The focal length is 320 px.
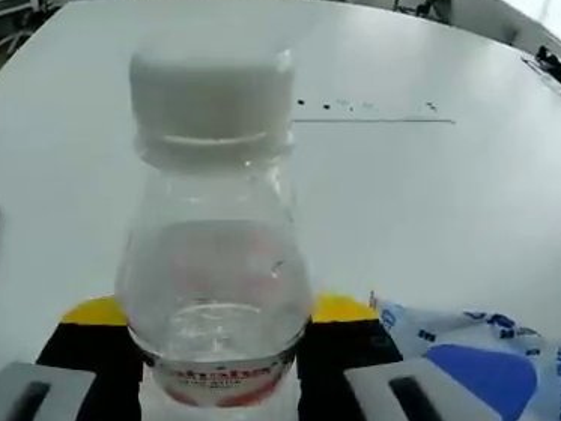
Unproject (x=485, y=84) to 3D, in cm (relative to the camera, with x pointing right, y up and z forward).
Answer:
(49.6, 25.7, 58.8)

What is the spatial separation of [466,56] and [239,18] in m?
0.642

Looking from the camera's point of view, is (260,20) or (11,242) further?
(260,20)

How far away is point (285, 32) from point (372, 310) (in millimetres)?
578

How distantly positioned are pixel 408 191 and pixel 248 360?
0.282m

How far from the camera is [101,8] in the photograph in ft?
1.788

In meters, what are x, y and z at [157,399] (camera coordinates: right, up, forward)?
(-0.067, -0.120, 0.160)

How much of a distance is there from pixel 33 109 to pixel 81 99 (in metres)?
0.068

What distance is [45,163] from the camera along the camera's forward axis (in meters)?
0.247

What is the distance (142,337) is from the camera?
7.4cm

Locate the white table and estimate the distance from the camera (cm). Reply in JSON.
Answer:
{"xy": [451, 203], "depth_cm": 31.5}

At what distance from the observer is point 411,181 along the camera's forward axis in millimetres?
325

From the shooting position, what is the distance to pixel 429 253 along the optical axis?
0.880 feet

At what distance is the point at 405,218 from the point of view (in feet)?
0.948

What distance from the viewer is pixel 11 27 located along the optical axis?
5.583 ft

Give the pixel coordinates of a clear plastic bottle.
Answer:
(214,248)

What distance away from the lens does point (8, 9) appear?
1362 mm

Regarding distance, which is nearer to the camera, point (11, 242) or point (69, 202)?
point (11, 242)

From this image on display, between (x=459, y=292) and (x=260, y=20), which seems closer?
(x=459, y=292)
